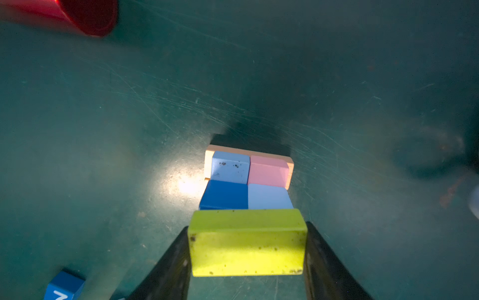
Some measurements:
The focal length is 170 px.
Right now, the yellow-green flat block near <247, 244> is 1.2 cm from the gripper tips.
